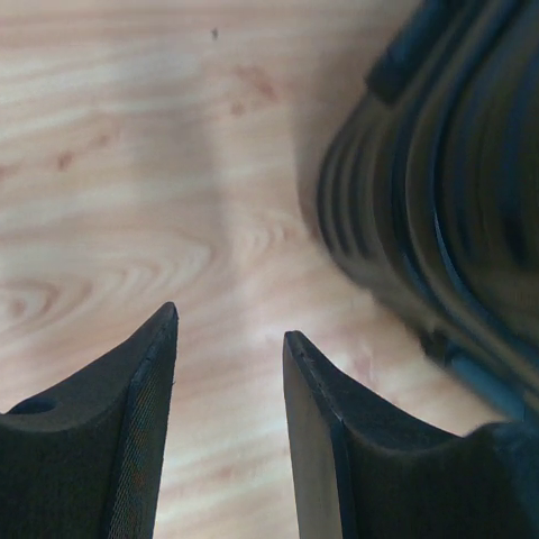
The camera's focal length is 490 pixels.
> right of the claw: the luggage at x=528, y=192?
yes
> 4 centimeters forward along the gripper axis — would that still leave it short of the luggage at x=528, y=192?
no
